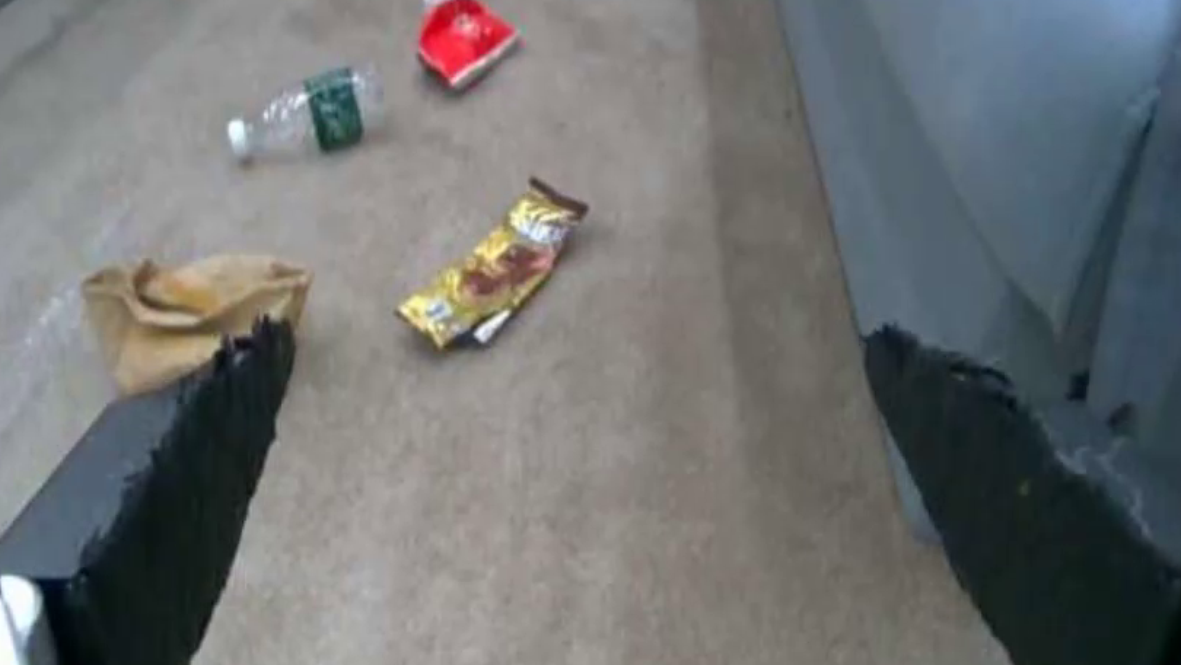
How far away from the viewer does the bottle sit? Answer: approximately 0.820 meters
Work out which of the snack wrapper located at 476,296 and the red packet is closer to the camera. Answer: the snack wrapper
What would a ruler say the bottle is, lengthwise? Answer: approximately 0.177 meters
